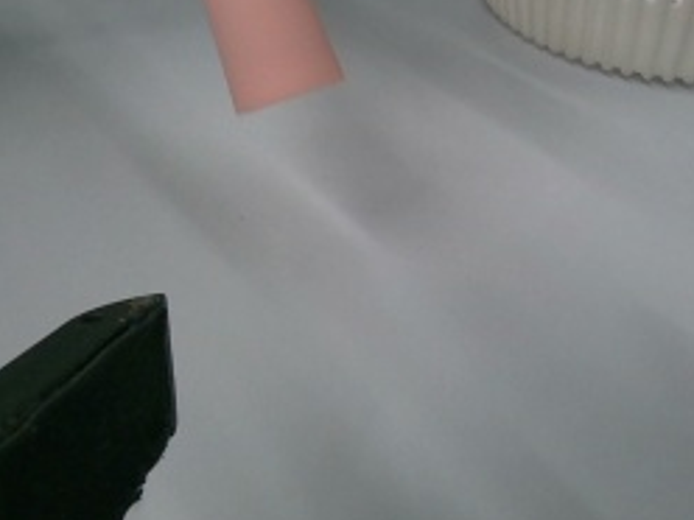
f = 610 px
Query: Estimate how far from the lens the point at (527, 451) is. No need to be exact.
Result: Roughly 13cm
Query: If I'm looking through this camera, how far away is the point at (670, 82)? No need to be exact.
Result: Roughly 21cm
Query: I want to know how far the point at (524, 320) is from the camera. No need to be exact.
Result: Roughly 16cm
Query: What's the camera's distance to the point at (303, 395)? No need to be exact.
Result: Roughly 16cm
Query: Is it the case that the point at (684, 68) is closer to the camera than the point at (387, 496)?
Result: No
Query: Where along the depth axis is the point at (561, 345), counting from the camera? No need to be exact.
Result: Roughly 15cm
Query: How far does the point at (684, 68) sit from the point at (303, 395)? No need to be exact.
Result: Roughly 17cm
